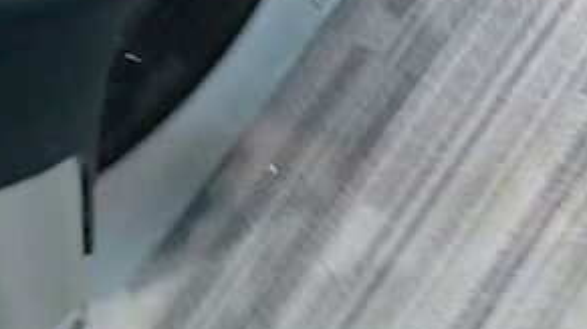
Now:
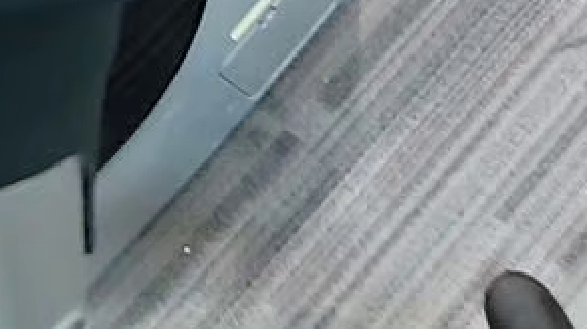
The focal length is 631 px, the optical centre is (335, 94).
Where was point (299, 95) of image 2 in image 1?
[364, 8]
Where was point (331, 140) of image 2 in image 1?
[403, 45]
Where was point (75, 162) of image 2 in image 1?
on the gripper
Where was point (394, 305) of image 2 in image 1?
[491, 187]
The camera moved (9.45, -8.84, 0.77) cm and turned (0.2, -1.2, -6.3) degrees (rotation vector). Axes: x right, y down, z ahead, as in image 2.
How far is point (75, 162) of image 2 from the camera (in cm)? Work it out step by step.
In image 1: it moves with the camera, so can't triangulate
Depth ≈ 6.0 cm
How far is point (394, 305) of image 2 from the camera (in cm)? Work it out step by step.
In image 1: (491, 187)
Lens distortion: small
Without the rotation = (491, 187) rotated by (-0.2, 1.2, 6.3) degrees = (494, 207)
Shift in x = 494 − 394 = 100 px
Pixels from centre = 494 − 335 = 159 px
Depth = (focal length × move right − pixels from centre × move ahead) ÷ shift = (631 × 9.45 − 159 × 0.77) ÷ 100 = (5962.95 − 122.43) ÷ 100 = 5840.52 ÷ 100 = 58.4 cm
